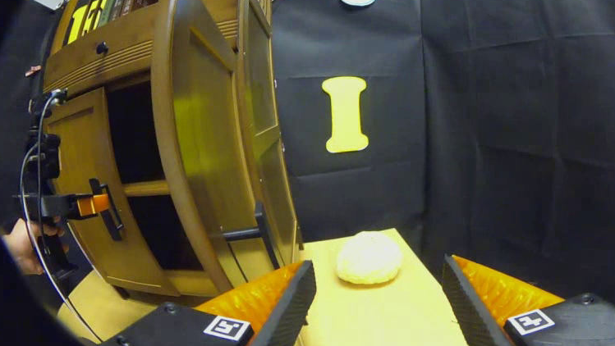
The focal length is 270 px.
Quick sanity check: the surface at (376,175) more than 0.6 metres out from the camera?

Yes

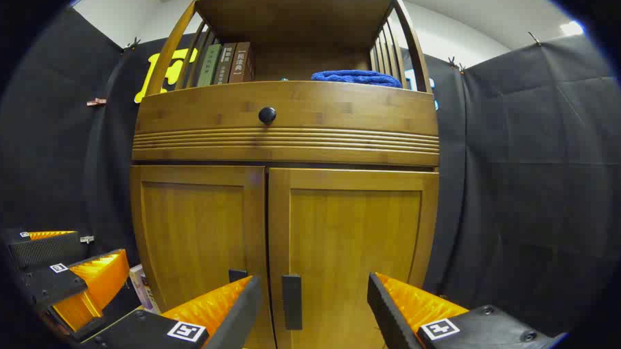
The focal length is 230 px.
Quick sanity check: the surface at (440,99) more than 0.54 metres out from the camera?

Yes

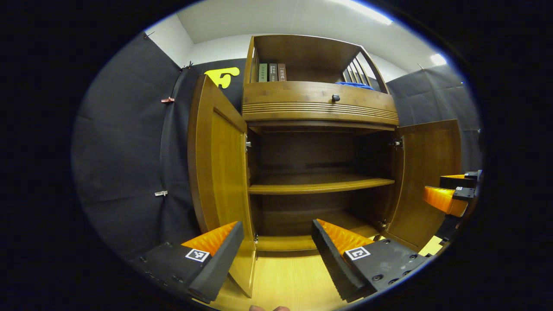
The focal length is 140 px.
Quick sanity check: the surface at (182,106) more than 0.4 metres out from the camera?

Yes

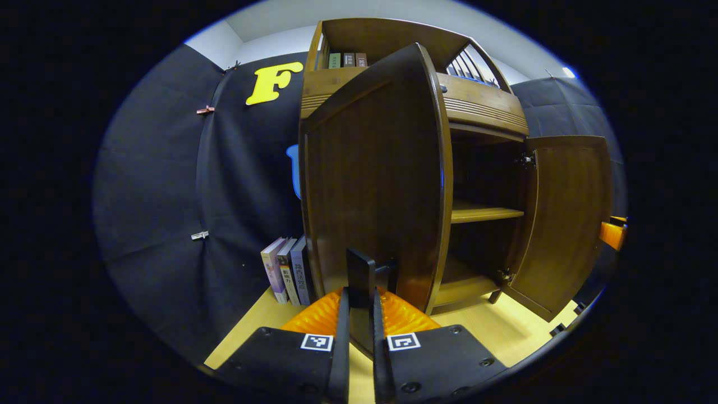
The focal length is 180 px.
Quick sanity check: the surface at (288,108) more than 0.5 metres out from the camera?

Yes

